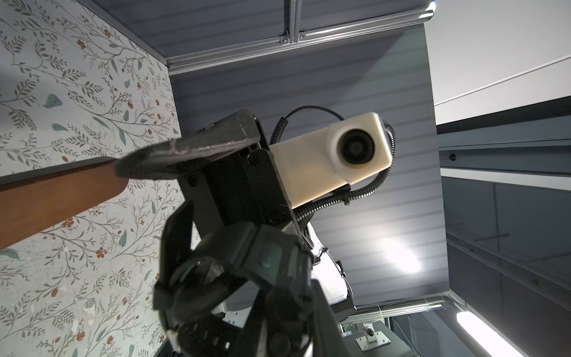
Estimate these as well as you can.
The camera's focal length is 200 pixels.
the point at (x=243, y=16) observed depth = 57.6 cm
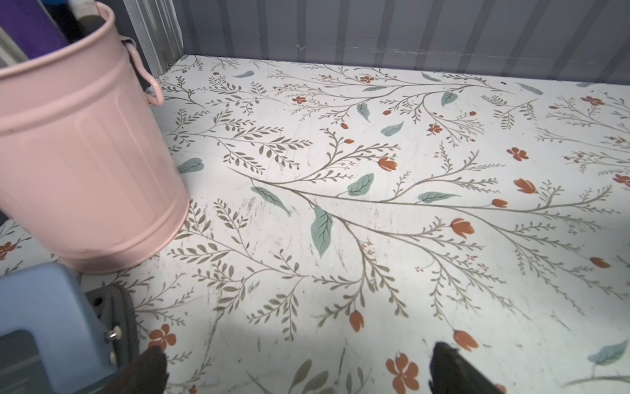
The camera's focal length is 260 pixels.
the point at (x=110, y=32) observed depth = 11.3 cm
